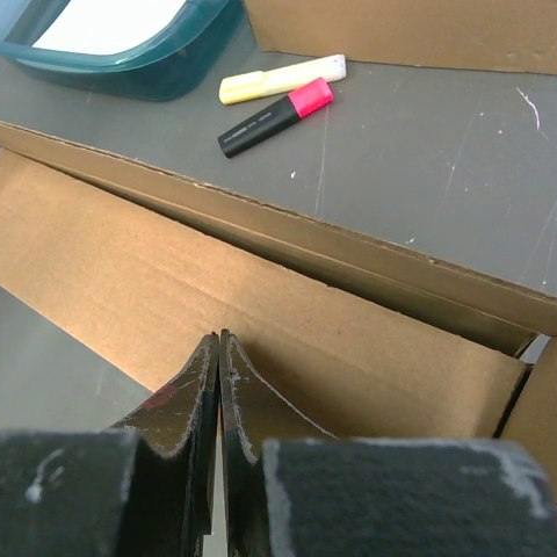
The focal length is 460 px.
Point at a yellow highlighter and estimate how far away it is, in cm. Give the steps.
Pixel: (257, 84)
Edges: (219, 92), (345, 66)
Size in the image = √((345 − 219)² + (92 − 66)²) = 129 px
Actual size ≈ 11.6 cm
Distance from the camera = focal length × actual size ÷ size in the image = 460 × 11.6 ÷ 129 = 41.4 cm
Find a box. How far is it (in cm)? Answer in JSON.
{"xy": [499, 35], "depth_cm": 32.3}
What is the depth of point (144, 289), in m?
0.173
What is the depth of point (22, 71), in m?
0.584
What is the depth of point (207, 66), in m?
0.459
